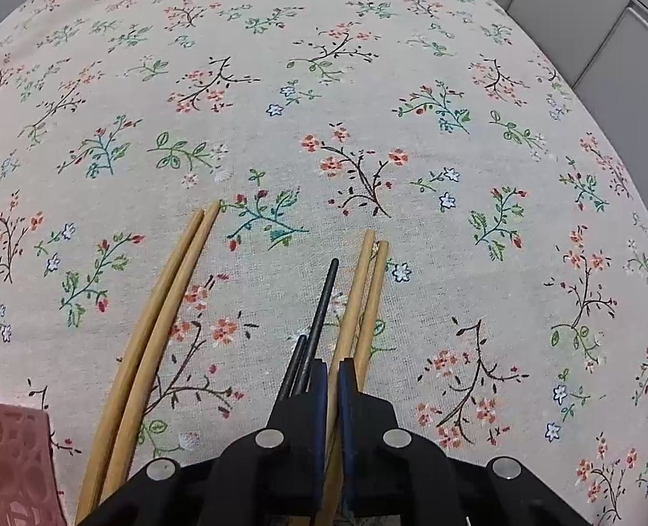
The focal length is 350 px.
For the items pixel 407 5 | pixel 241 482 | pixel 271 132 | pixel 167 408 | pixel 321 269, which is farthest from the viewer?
pixel 407 5

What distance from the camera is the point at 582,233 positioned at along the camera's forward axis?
0.163 metres

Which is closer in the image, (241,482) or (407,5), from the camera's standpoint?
(241,482)

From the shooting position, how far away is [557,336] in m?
0.137

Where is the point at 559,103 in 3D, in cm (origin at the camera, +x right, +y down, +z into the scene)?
(18.5, -13.2, 21.0)

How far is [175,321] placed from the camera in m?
0.132

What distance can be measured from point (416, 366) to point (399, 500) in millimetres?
73

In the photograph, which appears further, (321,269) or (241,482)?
(321,269)

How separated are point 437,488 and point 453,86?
0.224 meters

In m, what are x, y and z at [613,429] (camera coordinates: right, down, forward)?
(0.149, 0.083, 0.117)

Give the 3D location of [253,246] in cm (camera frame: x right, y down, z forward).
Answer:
(-3.0, -0.7, 14.7)

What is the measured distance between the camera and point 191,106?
0.579 ft

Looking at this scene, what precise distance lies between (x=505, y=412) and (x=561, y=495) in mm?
57

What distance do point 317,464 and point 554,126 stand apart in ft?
0.839

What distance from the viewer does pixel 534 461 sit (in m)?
0.114

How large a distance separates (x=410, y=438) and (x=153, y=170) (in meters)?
0.163

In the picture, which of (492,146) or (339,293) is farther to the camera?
(492,146)

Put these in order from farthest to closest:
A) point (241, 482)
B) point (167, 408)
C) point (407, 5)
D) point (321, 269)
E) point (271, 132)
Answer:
point (407, 5), point (271, 132), point (321, 269), point (167, 408), point (241, 482)

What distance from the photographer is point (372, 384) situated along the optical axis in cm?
12.7

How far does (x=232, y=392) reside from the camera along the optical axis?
12.3 cm

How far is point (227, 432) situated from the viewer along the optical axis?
116 millimetres

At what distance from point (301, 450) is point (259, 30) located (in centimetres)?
25.5

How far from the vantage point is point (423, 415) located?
0.402 feet
